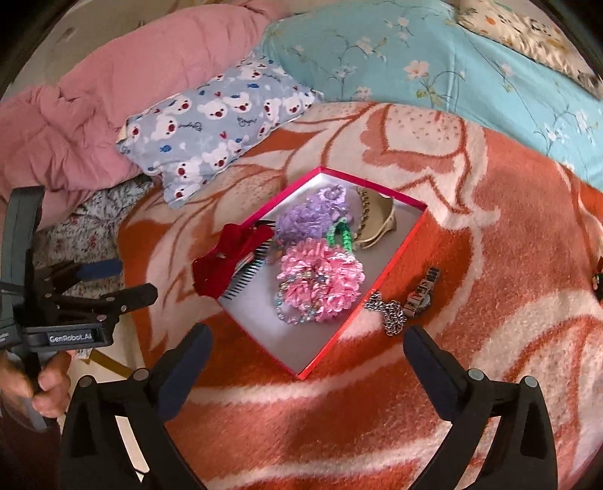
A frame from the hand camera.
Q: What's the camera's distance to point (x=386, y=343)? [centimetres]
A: Roughly 23 centimeters.
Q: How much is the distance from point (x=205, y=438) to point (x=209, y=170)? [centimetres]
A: Roughly 55 centimeters.
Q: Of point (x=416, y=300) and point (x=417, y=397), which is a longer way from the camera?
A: Point (x=416, y=300).
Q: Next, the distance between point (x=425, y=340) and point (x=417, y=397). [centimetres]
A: Roughly 12 centimeters.
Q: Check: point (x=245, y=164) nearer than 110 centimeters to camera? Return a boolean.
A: True
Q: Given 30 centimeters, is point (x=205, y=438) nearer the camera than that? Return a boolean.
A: True
